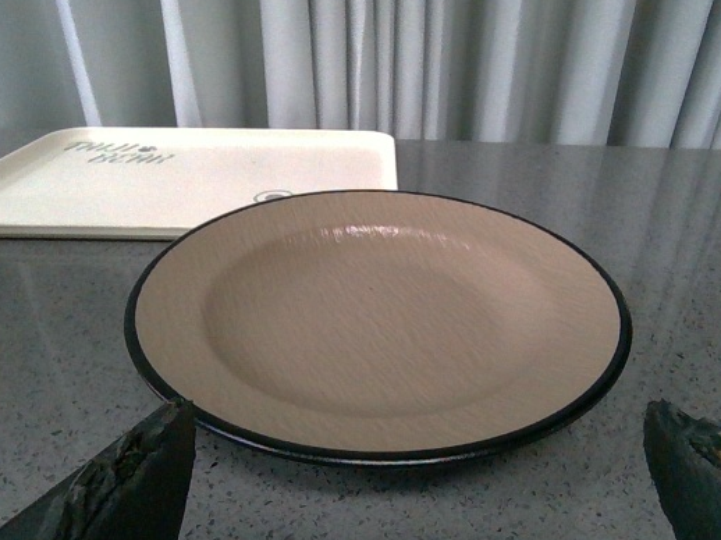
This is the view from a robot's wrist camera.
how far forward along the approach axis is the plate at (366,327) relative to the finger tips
About 6.4 in.
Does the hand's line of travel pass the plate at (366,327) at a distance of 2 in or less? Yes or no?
No.
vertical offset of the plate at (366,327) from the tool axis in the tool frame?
3.5 in down.
